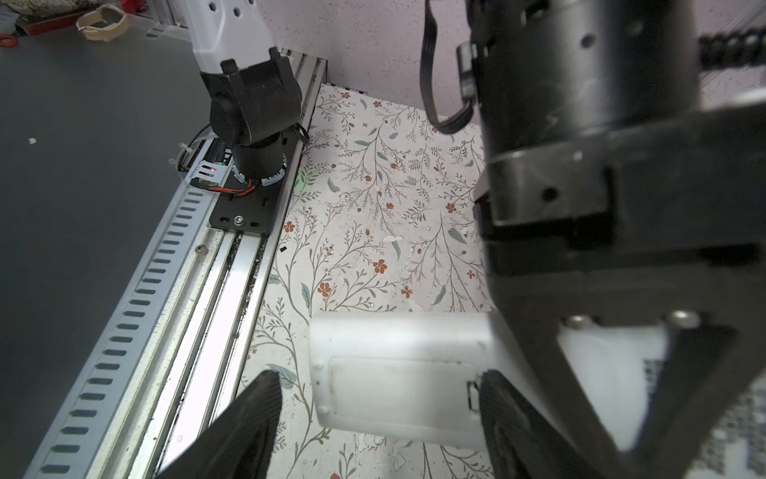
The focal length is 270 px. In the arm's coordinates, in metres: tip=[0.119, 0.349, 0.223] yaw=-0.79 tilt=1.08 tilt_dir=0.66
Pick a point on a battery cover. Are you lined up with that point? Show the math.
Battery cover: pixel (398, 387)
Where the gripper would land if lowered vertically: (369, 390)
Gap right in the image ≈ 0.011 m
Gap up in the image ≈ 0.001 m
Image right, in the arm's axes = (cos(yaw), sin(yaw)) = (cos(-0.79), sin(-0.79)) = (0.704, -0.710)
Image up, in the arm's axes = (-sin(yaw), cos(yaw)) = (0.710, 0.704)
Move = gap right × image right + gap up × image up = 0.011 × (0.704, -0.710) + 0.001 × (0.710, 0.704) = (0.008, -0.007) m
New position = tip + move = (0.119, 0.349) + (0.008, -0.007) = (0.127, 0.342) m
Distance to move = √(0.008² + (-0.007)²) = 0.011 m
Lined up (within 0.02 m)? 0.011 < 0.02, so yes
